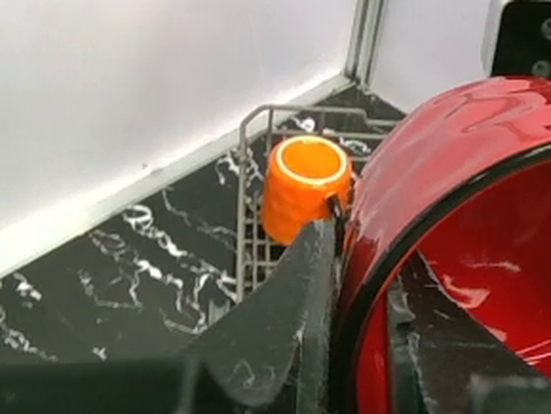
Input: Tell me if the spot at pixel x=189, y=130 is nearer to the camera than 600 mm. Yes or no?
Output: No
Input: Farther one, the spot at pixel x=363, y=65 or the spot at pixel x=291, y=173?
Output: The spot at pixel x=363, y=65.
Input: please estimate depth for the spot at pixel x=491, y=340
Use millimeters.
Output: 91 mm, roughly.
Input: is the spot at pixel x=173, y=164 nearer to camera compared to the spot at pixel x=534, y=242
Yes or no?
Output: No
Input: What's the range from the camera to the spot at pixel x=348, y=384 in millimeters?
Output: 119 mm from the camera.
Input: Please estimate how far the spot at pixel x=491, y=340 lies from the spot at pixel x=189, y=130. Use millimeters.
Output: Estimated: 801 mm.
